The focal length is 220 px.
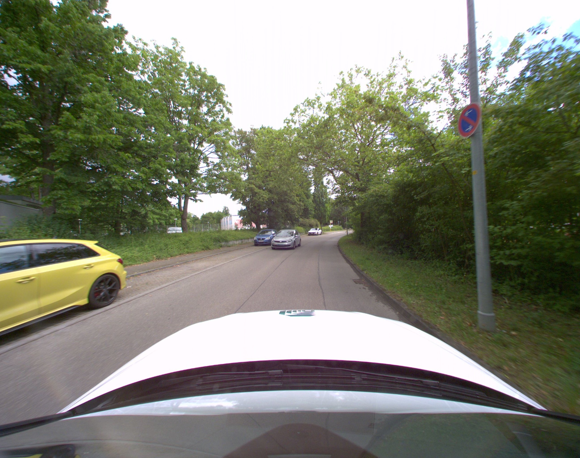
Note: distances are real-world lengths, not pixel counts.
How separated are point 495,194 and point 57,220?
15237 millimetres

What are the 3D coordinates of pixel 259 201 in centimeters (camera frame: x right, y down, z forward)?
(-373, -278, 2335)

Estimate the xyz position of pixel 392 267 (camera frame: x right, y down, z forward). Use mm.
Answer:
(3281, 1306, 7236)

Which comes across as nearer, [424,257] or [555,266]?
[555,266]

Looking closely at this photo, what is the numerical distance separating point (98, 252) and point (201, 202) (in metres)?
11.1

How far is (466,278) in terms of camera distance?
18.0 ft

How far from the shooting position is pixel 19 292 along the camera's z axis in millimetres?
3039

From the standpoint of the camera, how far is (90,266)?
408 centimetres

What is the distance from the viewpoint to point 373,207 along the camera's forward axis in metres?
12.7

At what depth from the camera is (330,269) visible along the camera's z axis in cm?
812

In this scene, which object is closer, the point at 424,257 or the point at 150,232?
the point at 424,257

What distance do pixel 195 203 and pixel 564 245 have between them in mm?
16211

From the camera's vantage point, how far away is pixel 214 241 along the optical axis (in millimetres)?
17563

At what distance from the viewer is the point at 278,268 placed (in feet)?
27.7

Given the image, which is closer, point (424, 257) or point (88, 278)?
point (88, 278)

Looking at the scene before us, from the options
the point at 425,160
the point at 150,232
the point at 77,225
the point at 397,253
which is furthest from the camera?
the point at 150,232

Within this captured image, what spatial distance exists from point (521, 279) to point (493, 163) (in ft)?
8.62

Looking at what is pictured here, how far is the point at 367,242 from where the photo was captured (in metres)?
15.3

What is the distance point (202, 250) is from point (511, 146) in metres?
15.7

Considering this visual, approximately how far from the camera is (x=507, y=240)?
15.1 feet

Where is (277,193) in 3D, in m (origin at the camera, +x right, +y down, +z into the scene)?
(-2.25, -4.52, 28.89)

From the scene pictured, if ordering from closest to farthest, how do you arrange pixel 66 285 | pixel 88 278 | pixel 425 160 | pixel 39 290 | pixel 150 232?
pixel 39 290 < pixel 66 285 < pixel 88 278 < pixel 425 160 < pixel 150 232

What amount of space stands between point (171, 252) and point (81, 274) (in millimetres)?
9093
